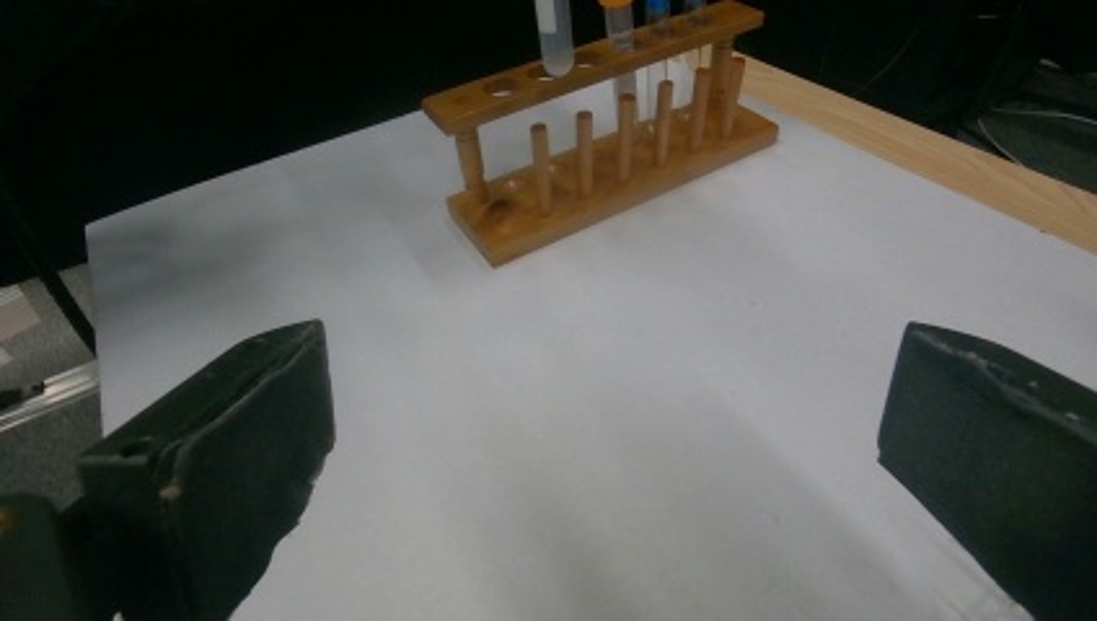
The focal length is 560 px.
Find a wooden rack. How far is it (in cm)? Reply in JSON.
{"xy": [518, 210], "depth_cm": 35.8}
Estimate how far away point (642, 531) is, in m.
0.229
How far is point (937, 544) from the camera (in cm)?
21.6
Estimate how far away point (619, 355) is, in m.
0.292
